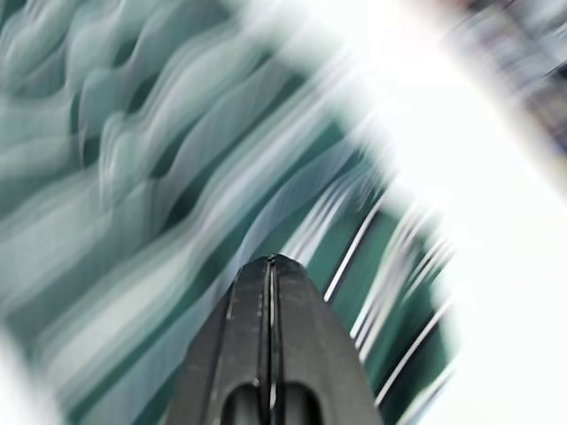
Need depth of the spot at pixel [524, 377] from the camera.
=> roughly 17.5cm
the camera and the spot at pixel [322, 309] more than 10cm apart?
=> no
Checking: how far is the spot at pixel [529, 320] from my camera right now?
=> roughly 19.3cm
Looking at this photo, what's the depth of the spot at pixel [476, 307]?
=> roughly 18.3cm
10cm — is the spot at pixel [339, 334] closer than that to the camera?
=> yes
